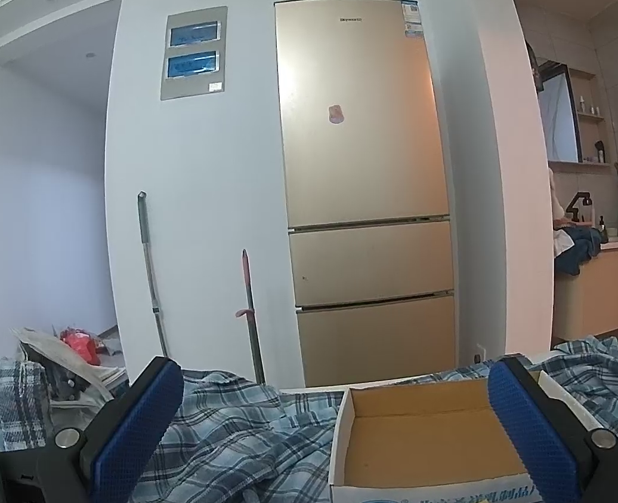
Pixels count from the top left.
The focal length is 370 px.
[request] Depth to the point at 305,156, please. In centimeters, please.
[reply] 112.1 cm.
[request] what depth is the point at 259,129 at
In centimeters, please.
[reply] 161.9 cm.
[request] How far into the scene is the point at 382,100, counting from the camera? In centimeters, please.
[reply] 111.2 cm.
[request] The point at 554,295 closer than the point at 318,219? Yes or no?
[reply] No.
